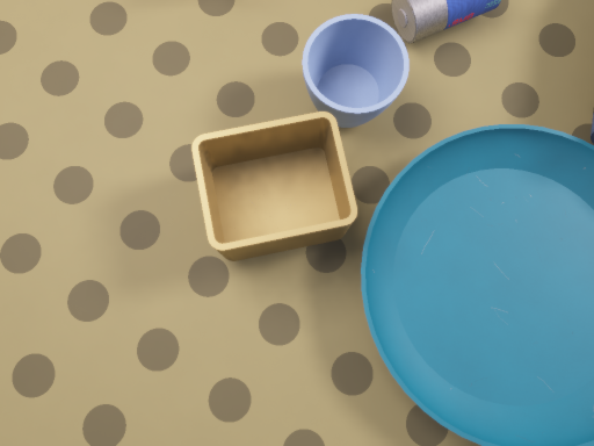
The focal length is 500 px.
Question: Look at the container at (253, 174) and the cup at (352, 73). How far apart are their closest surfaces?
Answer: About 0.5 cm

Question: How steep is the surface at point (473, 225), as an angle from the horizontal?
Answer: About 0°

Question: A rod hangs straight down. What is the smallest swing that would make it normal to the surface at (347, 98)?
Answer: About 0°

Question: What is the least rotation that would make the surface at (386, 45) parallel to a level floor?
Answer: About 82°

